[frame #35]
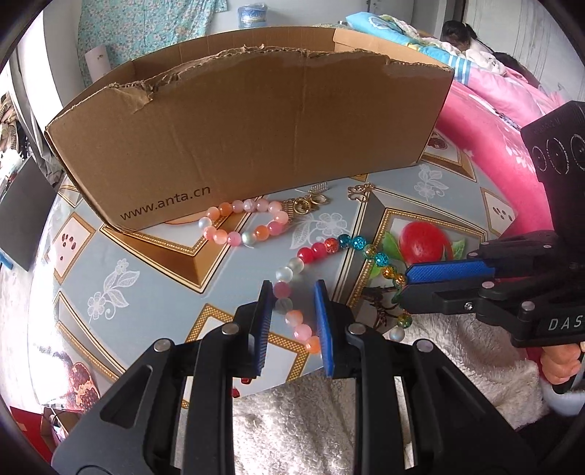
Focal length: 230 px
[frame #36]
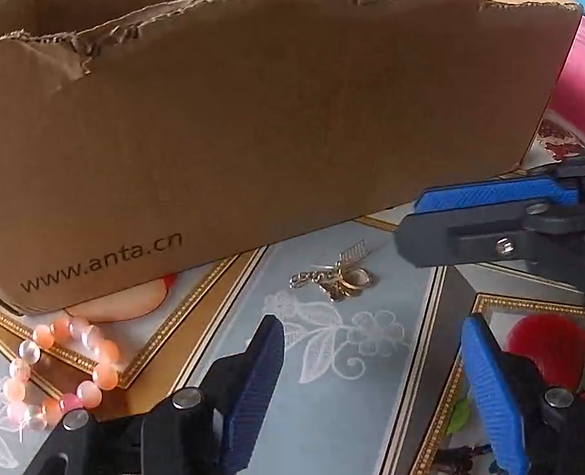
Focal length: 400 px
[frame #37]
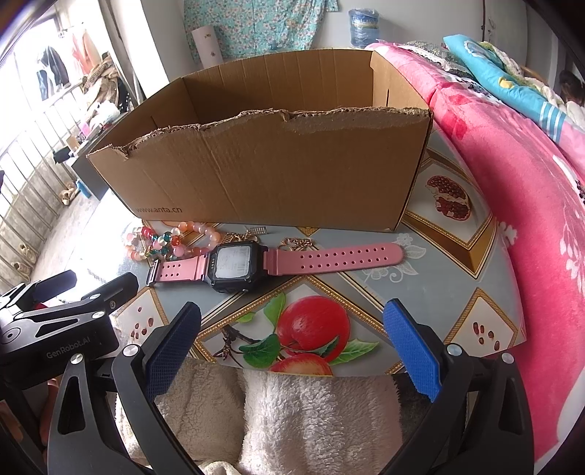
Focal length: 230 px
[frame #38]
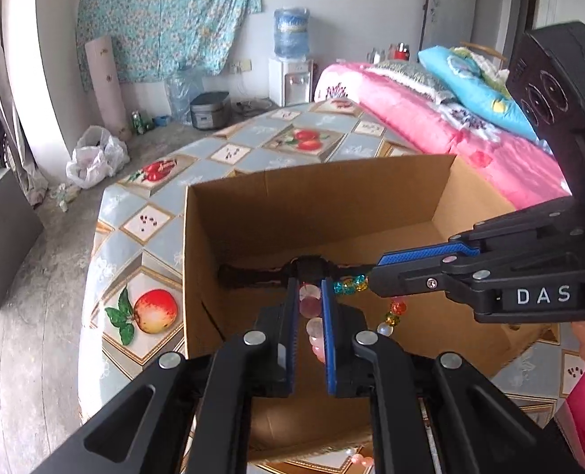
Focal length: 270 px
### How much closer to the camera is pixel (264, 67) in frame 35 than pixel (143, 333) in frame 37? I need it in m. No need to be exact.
0.06 m

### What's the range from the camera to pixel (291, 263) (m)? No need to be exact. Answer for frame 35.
0.14 m

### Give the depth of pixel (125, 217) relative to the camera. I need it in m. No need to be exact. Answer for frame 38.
0.37 m

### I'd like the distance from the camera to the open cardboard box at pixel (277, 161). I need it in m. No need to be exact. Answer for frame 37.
0.14 m

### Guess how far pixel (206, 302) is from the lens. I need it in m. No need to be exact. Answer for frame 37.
0.17 m

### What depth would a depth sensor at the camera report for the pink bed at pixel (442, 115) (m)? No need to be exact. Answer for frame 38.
0.55 m

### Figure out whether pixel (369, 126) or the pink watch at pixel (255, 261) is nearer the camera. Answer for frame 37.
Pixel (369, 126)

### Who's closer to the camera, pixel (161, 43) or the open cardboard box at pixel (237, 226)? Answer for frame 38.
The open cardboard box at pixel (237, 226)

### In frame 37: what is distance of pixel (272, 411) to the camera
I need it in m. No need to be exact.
0.12 m

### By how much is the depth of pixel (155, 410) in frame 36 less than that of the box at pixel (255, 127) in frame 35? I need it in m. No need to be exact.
0.05 m

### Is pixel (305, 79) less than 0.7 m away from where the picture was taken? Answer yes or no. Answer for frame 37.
Yes

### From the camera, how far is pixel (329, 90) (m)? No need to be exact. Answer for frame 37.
0.28 m

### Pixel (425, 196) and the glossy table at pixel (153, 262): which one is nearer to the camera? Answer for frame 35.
The glossy table at pixel (153, 262)

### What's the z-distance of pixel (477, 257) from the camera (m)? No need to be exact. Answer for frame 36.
0.11 m

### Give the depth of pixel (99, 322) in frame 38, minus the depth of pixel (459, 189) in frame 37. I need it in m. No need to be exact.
0.06 m

